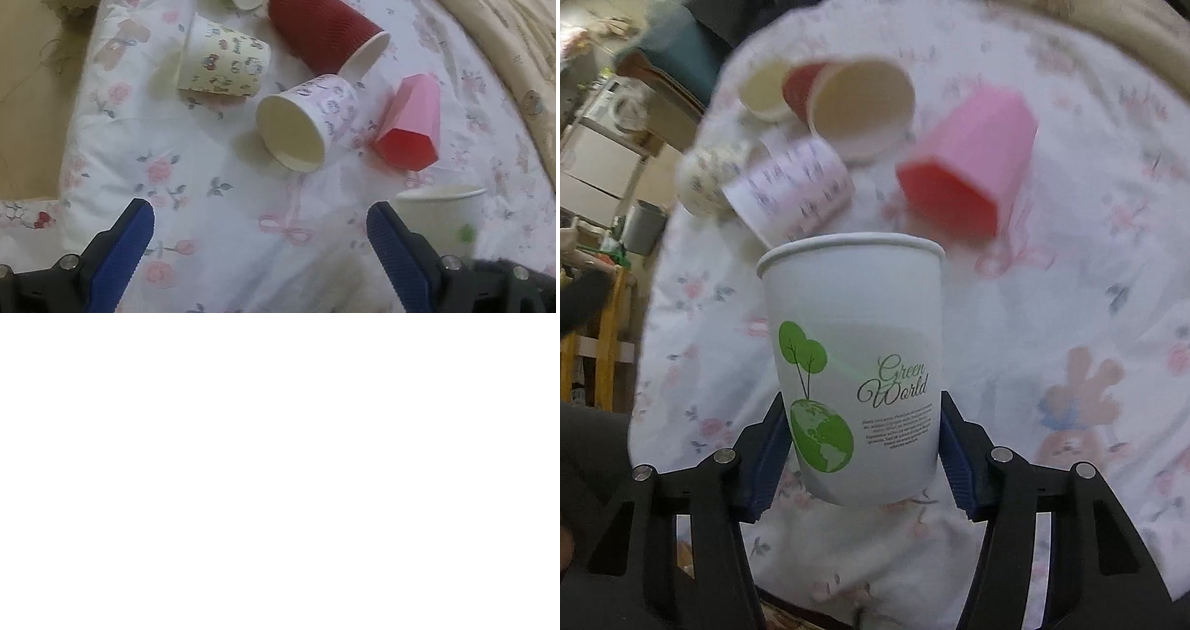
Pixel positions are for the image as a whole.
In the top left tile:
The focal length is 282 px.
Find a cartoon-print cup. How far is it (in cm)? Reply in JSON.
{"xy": [224, 62], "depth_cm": 21.9}
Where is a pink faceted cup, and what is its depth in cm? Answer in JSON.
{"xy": [411, 124], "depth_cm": 23.8}
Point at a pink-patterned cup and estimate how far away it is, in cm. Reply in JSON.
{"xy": [304, 121], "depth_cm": 20.3}
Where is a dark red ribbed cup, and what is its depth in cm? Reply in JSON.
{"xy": [322, 29], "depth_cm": 25.2}
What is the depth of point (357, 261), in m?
0.229
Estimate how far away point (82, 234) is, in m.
0.174
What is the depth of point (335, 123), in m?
0.214
